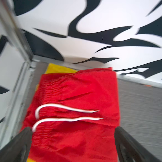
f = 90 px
Query: For the next grasp on the metal frame post located at (16, 35), shift left or shift right?
Result: Left.
Query: Along the approach direction, how far is the metal frame post located at (16, 35) past the fingertips in m?
Result: About 0.240m.
Query: How far apart are the fingertips and the white drawstring located at (66, 119) in m?
Result: About 0.171m.
